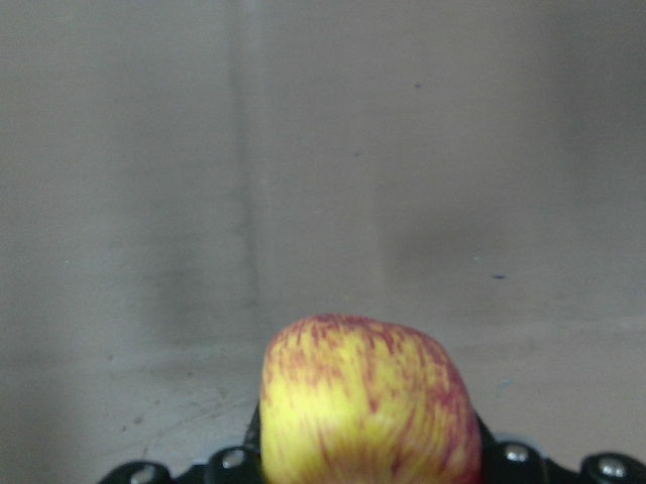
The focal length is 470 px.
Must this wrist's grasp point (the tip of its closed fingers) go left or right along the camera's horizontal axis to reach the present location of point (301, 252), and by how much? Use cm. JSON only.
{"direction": "left", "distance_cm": 2.5}

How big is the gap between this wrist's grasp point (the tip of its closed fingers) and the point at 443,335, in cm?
11.8

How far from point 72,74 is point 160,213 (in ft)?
0.30

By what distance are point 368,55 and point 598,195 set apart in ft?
0.48

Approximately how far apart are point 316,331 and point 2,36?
26.9cm

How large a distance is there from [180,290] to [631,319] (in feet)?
0.83

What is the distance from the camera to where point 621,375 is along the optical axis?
0.861 ft

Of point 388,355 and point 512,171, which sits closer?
point 388,355

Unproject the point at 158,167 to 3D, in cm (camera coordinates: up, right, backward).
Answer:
(4.3, -9.3, -26.4)

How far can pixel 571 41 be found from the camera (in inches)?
9.89

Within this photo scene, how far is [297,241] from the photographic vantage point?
0.866 ft

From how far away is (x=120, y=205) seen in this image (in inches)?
10.47

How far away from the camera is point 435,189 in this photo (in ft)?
0.85

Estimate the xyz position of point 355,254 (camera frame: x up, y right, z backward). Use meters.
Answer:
(-0.006, 0.018, -0.263)

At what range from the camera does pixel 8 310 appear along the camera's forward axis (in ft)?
0.89

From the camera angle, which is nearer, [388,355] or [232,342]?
[388,355]

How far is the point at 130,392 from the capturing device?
0.27 m

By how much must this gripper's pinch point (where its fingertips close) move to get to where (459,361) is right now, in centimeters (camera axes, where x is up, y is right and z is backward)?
(-0.9, 6.4, -10.5)

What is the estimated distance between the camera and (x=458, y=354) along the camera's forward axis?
0.27m

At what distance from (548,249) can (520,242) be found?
0.02m

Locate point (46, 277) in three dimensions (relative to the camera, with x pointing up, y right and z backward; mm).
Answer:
(-20, -160, -270)

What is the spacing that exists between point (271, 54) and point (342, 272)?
0.416 feet

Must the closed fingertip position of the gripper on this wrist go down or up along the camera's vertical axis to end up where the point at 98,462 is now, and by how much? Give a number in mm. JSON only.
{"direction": "down", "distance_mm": 71}

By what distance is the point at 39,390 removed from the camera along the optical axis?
0.899 feet

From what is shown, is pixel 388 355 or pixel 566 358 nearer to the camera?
pixel 388 355
